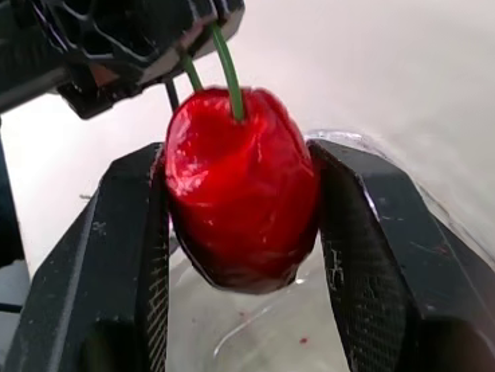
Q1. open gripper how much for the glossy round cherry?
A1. about 23 millimetres

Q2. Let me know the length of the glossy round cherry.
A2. about 34 millimetres

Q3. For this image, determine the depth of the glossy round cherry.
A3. about 77 millimetres

